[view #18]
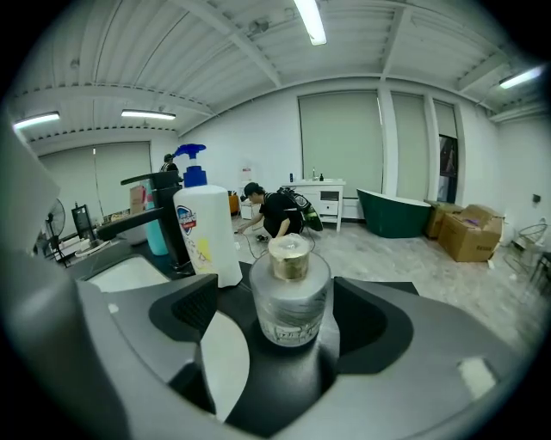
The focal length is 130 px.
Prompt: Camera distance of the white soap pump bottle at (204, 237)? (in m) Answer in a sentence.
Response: Measured from the camera, the white soap pump bottle at (204, 237) is 0.15 m away.

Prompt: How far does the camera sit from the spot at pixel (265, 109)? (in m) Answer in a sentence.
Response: The photo places the spot at pixel (265, 109) at a depth of 2.37 m.

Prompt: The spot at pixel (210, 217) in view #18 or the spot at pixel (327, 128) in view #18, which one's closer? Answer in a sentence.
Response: When the spot at pixel (327, 128) in view #18 and the spot at pixel (210, 217) in view #18 are compared by distance to the camera, the closer is the spot at pixel (210, 217) in view #18.

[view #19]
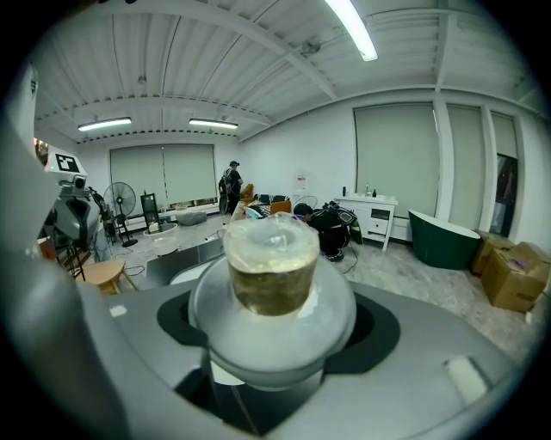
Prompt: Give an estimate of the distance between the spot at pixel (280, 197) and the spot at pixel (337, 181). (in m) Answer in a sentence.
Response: The actual distance between the spot at pixel (280, 197) and the spot at pixel (337, 181) is close to 1.71 m.

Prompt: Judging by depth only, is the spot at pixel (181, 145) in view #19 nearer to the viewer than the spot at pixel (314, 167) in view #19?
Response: No.

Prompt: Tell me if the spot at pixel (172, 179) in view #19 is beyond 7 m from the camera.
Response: No.

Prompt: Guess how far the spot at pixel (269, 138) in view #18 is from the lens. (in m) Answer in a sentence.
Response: The spot at pixel (269, 138) in view #18 sits 2.54 m from the camera.

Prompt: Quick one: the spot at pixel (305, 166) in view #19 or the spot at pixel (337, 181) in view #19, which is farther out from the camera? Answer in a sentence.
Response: Of the spot at pixel (337, 181) in view #19 and the spot at pixel (305, 166) in view #19, the one sitting further away is the spot at pixel (305, 166) in view #19.

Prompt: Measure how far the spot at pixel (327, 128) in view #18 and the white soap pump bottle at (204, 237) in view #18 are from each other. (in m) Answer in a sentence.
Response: Between the spot at pixel (327, 128) in view #18 and the white soap pump bottle at (204, 237) in view #18, the distance is 2.84 m.

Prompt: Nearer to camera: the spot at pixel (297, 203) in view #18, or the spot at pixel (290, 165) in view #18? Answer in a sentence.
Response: In the depth comparison of the spot at pixel (297, 203) in view #18 and the spot at pixel (290, 165) in view #18, the closer one is the spot at pixel (297, 203) in view #18.

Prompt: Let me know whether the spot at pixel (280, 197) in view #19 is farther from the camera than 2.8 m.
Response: Yes.

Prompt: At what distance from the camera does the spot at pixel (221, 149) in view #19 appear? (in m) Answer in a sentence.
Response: The depth of the spot at pixel (221, 149) in view #19 is 4.40 m.

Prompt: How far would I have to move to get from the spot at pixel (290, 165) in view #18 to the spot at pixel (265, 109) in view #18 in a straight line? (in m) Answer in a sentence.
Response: As the crow flies, the spot at pixel (290, 165) in view #18 to the spot at pixel (265, 109) in view #18 is 1.45 m.

